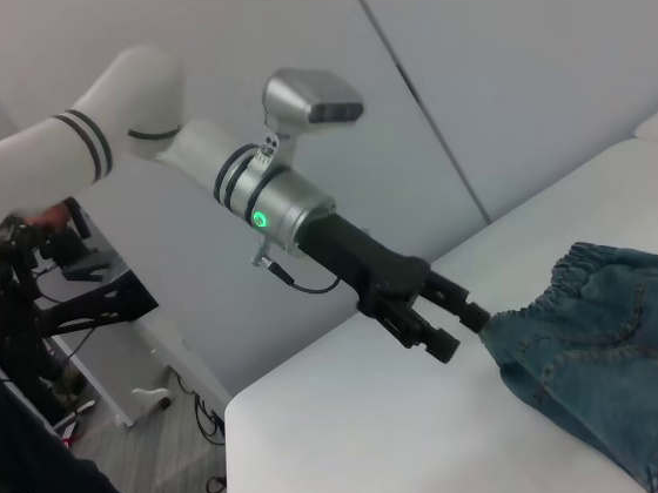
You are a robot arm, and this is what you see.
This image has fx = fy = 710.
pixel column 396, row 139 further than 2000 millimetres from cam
No.

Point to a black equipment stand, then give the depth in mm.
column 22, row 318, 1567 millimetres

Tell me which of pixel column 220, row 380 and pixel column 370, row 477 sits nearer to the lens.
Pixel column 370, row 477.

